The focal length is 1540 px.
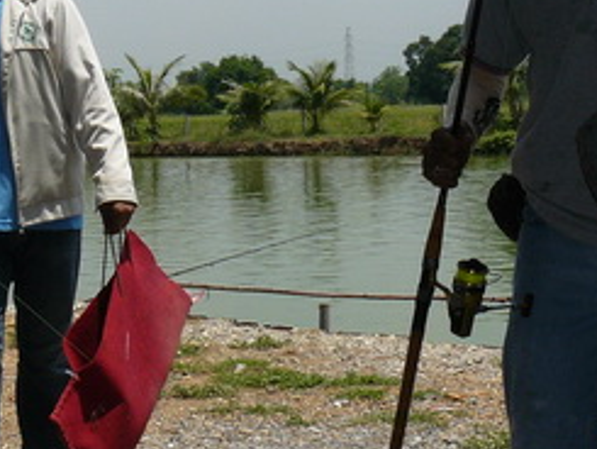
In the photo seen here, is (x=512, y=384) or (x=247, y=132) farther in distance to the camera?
(x=247, y=132)

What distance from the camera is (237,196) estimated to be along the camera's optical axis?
4394 centimetres

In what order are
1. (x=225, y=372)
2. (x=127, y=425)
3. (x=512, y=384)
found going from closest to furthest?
(x=512, y=384), (x=127, y=425), (x=225, y=372)

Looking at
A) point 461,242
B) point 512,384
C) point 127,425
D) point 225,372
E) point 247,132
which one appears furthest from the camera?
point 247,132

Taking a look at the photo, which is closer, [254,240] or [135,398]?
[135,398]

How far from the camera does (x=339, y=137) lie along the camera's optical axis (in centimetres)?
5871

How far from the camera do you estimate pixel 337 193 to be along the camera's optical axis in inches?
1694

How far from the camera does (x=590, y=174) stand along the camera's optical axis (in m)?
3.35

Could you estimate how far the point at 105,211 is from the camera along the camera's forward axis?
17.2 feet

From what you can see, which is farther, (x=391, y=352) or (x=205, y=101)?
(x=205, y=101)

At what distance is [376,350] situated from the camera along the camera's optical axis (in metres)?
10.3

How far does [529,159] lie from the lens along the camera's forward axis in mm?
3584

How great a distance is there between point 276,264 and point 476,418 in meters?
20.7

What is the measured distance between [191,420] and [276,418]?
42 centimetres

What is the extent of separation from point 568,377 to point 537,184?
17.4 inches

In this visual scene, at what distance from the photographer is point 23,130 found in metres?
5.24

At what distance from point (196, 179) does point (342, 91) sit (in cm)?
1217

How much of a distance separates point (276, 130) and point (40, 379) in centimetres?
5627

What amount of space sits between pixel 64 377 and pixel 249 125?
56.1 meters

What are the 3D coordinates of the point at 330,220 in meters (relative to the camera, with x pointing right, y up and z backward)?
(0.74, 0.09, -36.12)

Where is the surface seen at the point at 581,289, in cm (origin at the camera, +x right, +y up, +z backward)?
(63, -14, -348)

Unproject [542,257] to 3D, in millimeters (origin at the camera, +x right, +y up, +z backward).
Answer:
(554, -74, -3535)

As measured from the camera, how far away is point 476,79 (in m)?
3.74
